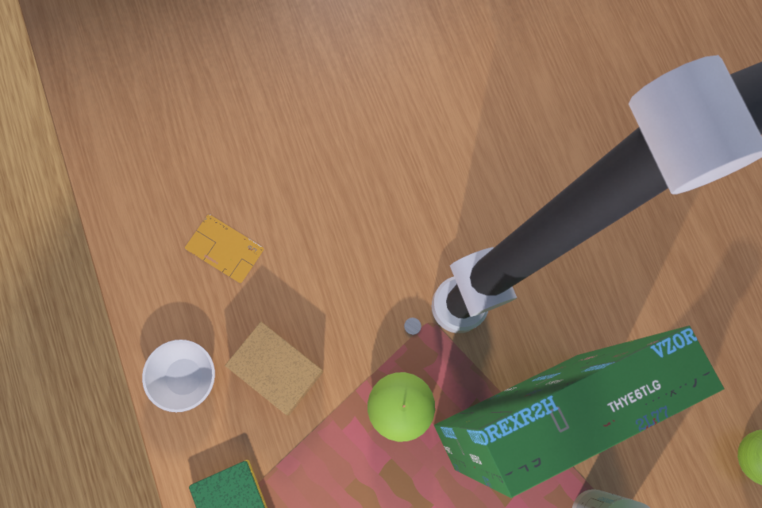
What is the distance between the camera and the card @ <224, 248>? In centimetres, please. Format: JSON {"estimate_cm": 92.5}
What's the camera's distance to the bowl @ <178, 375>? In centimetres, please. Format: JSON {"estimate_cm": 88.5}
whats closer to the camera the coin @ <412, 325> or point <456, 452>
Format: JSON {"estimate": "point <456, 452>"}
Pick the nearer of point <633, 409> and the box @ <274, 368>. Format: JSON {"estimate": "point <633, 409>"}
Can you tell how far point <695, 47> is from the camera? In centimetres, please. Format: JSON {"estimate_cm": 102.0}
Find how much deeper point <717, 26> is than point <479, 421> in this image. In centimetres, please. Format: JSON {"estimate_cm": 37.7}
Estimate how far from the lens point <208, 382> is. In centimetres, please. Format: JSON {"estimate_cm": 87.6}
